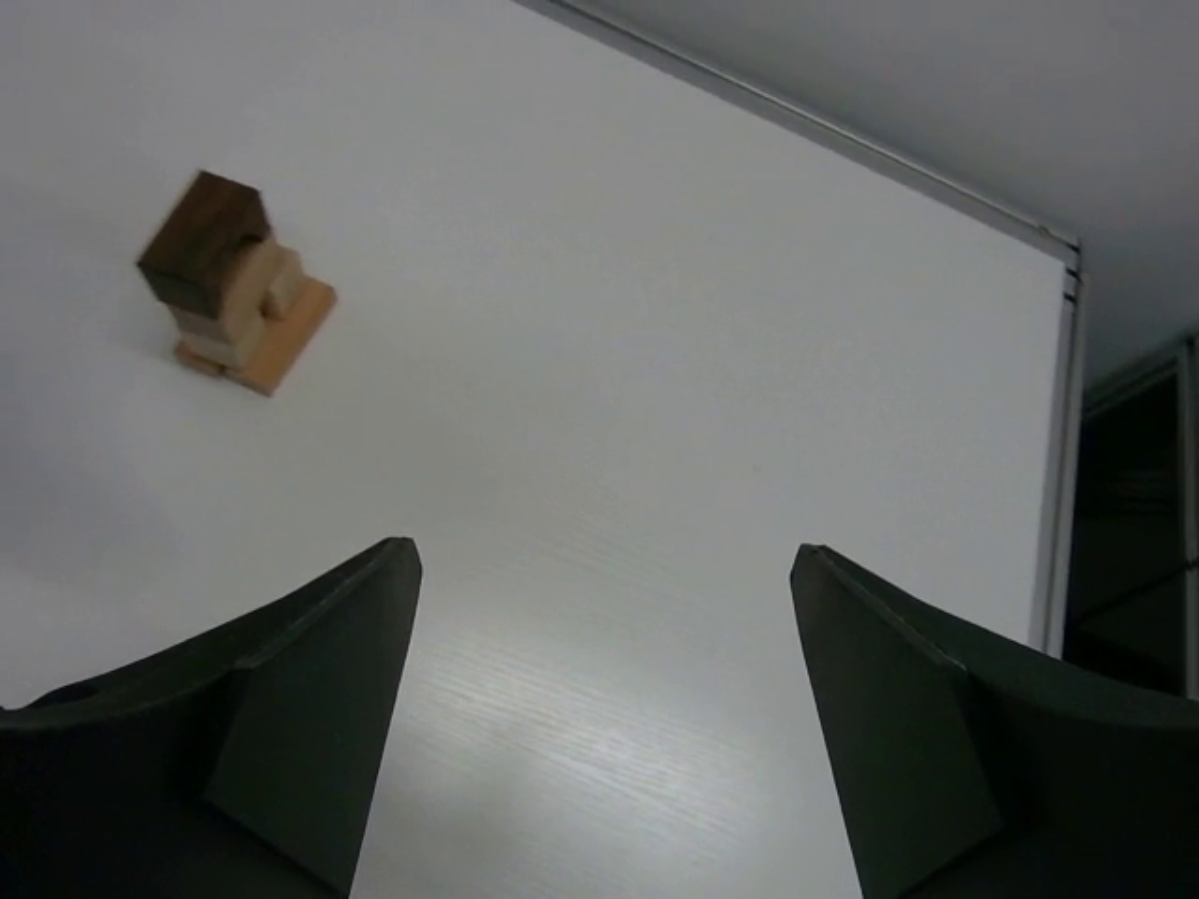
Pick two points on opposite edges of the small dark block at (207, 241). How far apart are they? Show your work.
True span: about 6.6 cm
Edges: (169, 303), (243, 184)
Apparent span = sqrt((243 - 169)^2 + (303 - 184)^2) = 140 px
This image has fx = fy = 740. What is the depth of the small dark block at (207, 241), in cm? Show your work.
Distance = focal length * true span / apparent span = 740 * 6.6 / 140 = 34.9 cm
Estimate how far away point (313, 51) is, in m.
0.514
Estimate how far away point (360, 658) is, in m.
0.116
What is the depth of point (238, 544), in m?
0.380
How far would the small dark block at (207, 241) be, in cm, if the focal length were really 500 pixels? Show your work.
Distance = focal length * true span / apparent span = 500 * 6.6 / 140 = 23.6 cm
